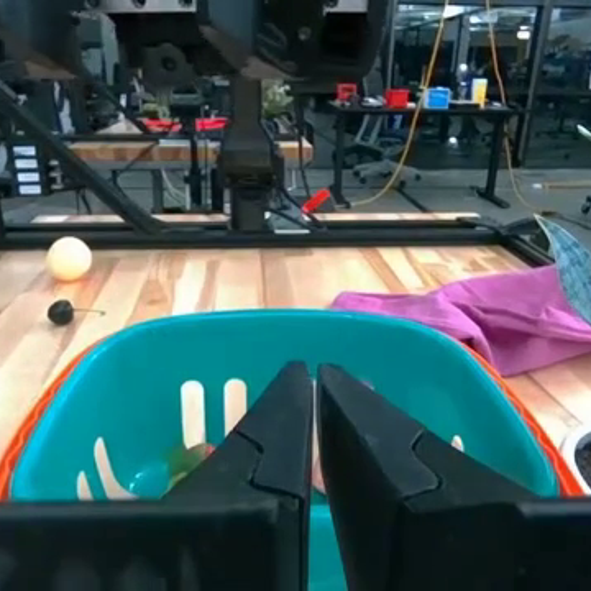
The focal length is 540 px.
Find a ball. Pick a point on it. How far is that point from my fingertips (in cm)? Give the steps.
Where the fingertips would meet: pixel (325, 386), depth: about 10.9 cm
Ball: pixel (68, 253), depth: about 62.9 cm
Forward = object depth - fingertip depth = 62.9 - 10.9 = 52.0 cm
Right of the fingertips: about -25.1 cm
Down from the fingertips: about -6.7 cm
Total distance = sqrt(forward^2 + right^2 + down^2) = sqrt(52.0^2 + (-25.1)^2 + (-6.7)^2) = 58.1 cm
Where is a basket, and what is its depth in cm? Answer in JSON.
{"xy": [110, 401], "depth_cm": 30.1}
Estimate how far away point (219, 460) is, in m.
0.067
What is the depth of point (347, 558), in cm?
8.4
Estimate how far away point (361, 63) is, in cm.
23.3
